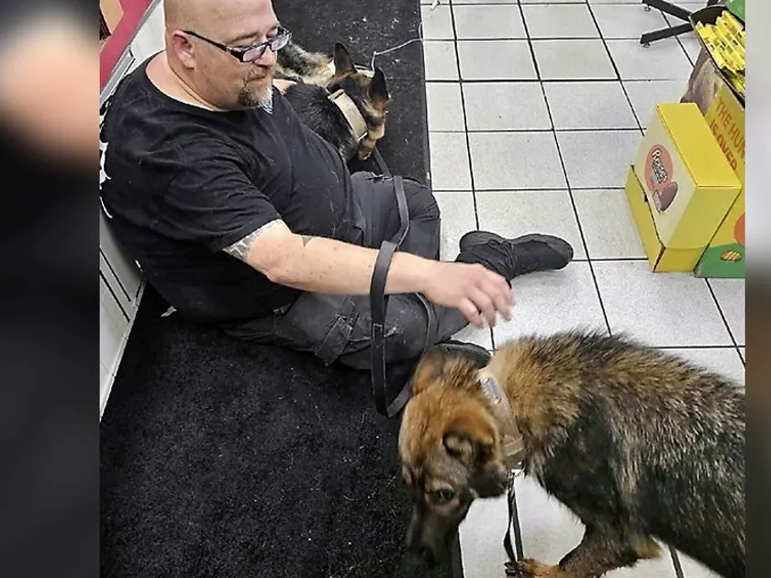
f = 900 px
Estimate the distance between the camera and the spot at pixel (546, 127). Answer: 2.59 meters or so.
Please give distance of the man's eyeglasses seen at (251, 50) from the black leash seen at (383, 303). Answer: Roughly 0.49 meters in a straight line.
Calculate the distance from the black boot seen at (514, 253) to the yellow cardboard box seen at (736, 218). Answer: approx 0.50 meters
